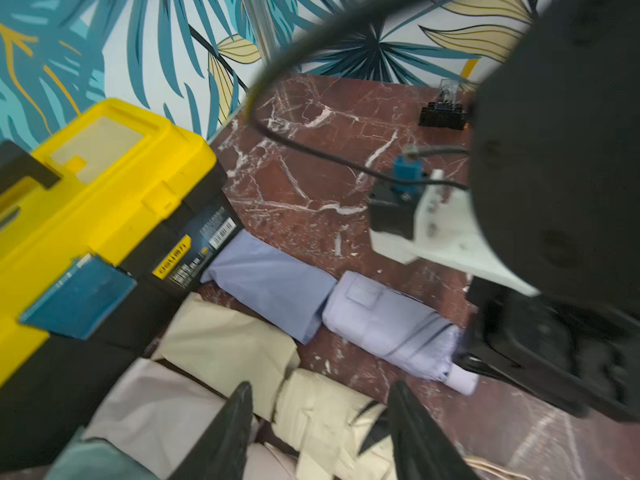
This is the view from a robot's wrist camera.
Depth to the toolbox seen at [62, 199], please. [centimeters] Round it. ~24cm
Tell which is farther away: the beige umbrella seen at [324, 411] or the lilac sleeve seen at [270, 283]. The lilac sleeve
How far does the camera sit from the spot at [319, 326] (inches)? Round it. ~13in
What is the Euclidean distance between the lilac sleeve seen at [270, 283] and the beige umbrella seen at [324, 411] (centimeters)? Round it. ~15cm
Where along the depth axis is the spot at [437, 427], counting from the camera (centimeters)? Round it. ~7cm
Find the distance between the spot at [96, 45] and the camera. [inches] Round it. ~15in
